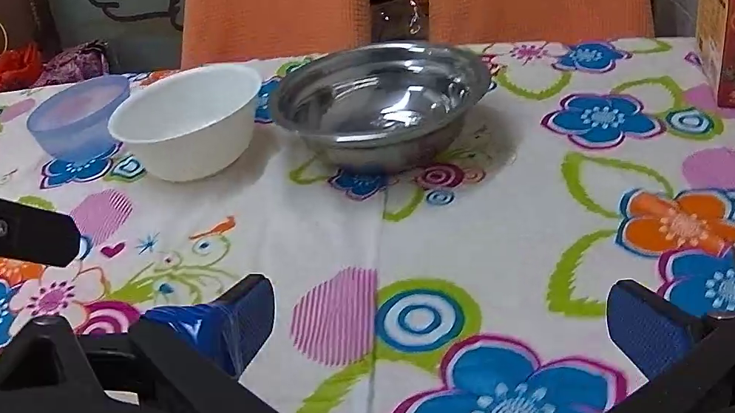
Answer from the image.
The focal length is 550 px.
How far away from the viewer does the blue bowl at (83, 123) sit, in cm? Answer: Approximately 36.9 cm.
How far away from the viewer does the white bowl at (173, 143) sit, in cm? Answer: Approximately 32.1 cm.
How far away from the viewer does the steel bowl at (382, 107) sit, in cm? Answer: Approximately 39.3 cm.
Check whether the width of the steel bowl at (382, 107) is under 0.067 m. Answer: No.
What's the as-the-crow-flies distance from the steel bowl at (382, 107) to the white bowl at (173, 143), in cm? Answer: approx 14.9 cm
